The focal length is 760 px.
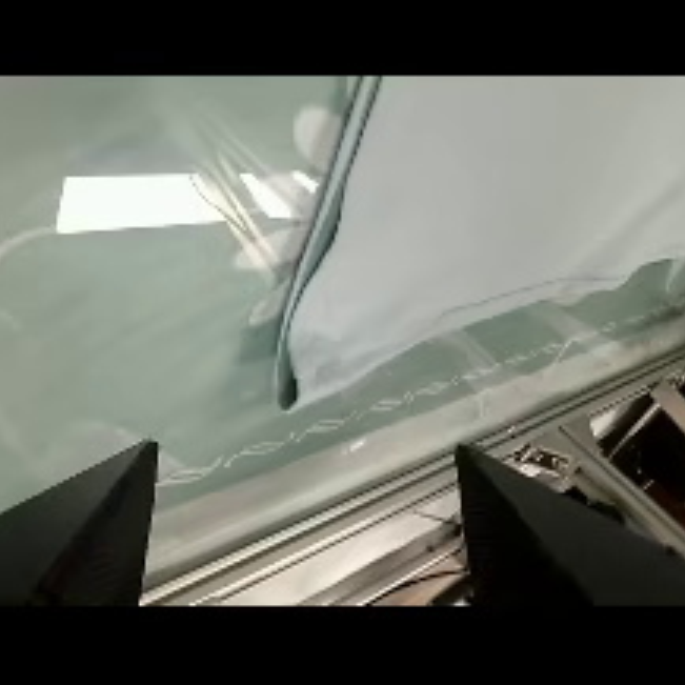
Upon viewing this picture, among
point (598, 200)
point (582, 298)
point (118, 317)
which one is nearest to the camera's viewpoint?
point (118, 317)

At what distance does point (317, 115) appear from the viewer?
7.90 inches

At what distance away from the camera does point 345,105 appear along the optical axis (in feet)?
0.673

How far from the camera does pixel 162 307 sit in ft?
0.701

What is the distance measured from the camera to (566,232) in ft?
1.150

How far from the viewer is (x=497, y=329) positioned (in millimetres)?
376

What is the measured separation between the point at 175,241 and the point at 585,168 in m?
0.195

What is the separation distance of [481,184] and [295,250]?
0.273ft

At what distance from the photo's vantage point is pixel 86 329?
20.0cm

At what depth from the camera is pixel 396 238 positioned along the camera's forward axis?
264 mm

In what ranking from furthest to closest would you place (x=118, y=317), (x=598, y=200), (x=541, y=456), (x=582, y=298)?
1. (x=541, y=456)
2. (x=582, y=298)
3. (x=598, y=200)
4. (x=118, y=317)

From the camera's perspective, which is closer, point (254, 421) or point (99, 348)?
point (99, 348)

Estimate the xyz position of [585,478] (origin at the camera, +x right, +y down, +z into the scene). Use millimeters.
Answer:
(169, 95, 532)

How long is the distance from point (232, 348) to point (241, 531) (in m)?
0.133

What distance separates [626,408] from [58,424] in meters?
0.575

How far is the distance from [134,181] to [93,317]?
41 mm

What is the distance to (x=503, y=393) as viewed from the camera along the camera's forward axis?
44.7 centimetres

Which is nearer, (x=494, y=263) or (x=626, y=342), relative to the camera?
(x=494, y=263)

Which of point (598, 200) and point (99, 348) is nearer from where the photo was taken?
point (99, 348)

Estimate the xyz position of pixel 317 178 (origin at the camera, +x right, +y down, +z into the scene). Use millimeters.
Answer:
(-7, -47, 217)

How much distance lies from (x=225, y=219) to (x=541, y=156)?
5.58 inches

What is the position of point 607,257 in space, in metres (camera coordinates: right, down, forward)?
(0.139, -0.045, 0.404)

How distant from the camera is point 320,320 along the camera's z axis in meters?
0.267
